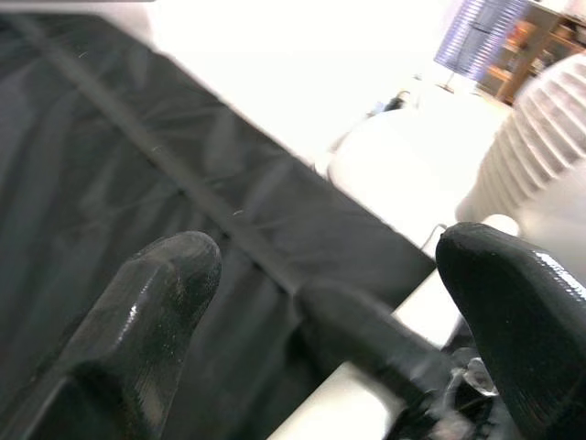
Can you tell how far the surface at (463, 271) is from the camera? 88 mm
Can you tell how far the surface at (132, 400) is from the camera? 60 mm
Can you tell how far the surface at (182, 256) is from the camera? 80 mm
